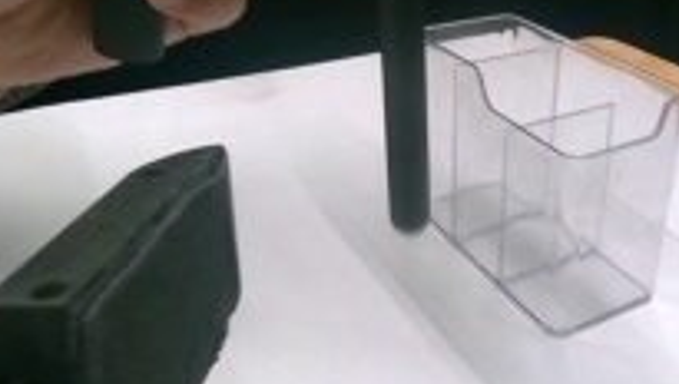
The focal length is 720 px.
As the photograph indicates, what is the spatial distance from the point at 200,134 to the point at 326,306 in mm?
203

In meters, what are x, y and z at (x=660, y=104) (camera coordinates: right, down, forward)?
(0.132, -0.036, 0.278)

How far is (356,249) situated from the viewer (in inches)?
14.38

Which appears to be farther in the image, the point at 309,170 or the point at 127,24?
the point at 309,170

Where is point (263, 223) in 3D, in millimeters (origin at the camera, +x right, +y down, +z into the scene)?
(-38, 16, 391)

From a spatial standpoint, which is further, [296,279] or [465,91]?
[296,279]

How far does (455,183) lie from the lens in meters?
0.345

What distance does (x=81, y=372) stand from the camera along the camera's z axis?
0.219ft

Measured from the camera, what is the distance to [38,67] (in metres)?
0.281

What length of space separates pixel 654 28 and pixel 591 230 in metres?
1.430

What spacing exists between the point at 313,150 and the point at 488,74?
14.9 cm

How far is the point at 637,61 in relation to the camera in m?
0.617

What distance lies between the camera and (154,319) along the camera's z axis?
7.7 cm

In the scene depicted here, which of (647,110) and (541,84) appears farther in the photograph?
(541,84)

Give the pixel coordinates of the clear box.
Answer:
[558, 173]

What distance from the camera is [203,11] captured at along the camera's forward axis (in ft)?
0.856

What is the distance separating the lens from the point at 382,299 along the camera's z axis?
330mm

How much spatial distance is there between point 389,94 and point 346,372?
13.8cm
